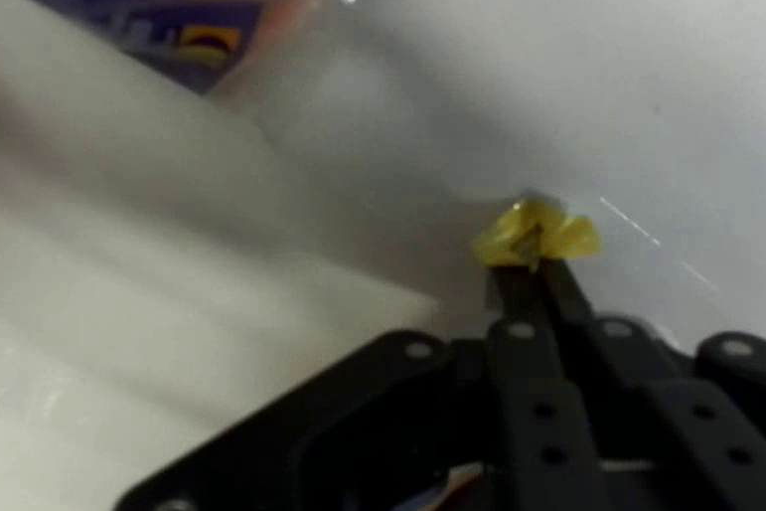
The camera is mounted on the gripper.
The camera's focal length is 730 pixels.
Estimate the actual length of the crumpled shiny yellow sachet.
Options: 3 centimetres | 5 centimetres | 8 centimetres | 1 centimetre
3 centimetres
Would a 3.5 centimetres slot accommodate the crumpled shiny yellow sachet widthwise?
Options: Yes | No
Yes
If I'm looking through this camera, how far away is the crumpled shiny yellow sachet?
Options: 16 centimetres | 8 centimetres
16 centimetres
